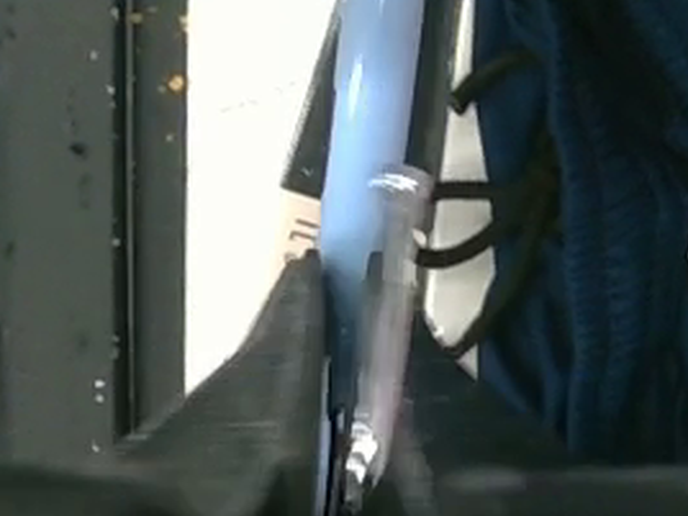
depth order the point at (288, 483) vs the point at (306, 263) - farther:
the point at (306, 263)
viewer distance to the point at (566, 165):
28.3 cm
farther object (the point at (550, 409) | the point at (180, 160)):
the point at (180, 160)
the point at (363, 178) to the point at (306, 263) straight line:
1.5 cm
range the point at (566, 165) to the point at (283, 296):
17.4 cm
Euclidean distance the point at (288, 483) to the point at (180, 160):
33.6 cm
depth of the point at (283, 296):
12.8 cm
